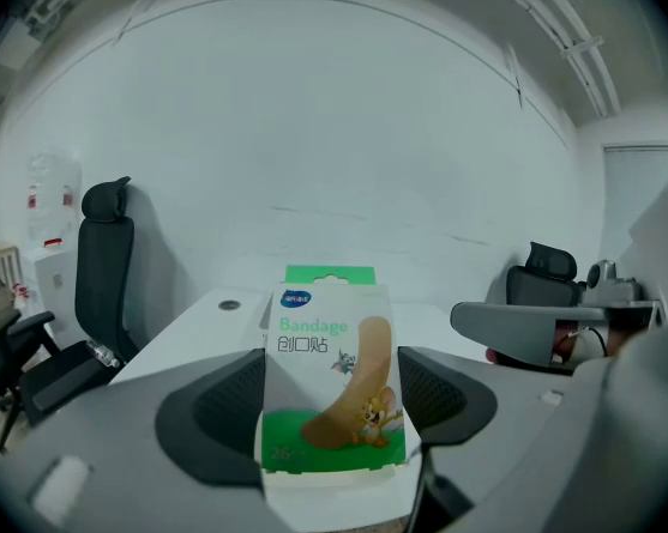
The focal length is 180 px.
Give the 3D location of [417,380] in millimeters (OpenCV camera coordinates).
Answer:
(35, 48, 65)

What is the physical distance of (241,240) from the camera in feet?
1.909

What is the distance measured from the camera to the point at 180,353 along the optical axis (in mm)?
288

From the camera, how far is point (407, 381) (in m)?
0.073

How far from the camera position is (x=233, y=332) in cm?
39.7

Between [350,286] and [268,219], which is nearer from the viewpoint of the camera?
[350,286]

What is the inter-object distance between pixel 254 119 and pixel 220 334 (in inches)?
26.50

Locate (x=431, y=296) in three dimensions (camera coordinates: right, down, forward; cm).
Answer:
(43.9, 13.7, 75.6)

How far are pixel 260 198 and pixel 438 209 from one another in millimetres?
676

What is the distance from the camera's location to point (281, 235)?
1.963ft

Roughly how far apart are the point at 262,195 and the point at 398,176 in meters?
0.489

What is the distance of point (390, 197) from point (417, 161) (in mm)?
190

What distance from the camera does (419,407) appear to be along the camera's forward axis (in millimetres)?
61

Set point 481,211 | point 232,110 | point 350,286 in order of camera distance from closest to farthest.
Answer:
point 350,286
point 232,110
point 481,211

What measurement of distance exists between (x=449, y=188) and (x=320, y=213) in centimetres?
54.3

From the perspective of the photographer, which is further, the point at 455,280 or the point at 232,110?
the point at 455,280

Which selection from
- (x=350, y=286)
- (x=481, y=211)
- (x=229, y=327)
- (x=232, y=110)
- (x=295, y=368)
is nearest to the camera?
(x=295, y=368)

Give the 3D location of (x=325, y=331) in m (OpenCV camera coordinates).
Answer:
(-0.004, 0.033, 0.088)

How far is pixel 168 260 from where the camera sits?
0.553 meters

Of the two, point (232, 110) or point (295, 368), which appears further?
point (232, 110)

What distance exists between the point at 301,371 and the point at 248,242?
597 mm

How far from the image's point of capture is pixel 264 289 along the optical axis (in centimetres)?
63.6

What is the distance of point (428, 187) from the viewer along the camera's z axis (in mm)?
630
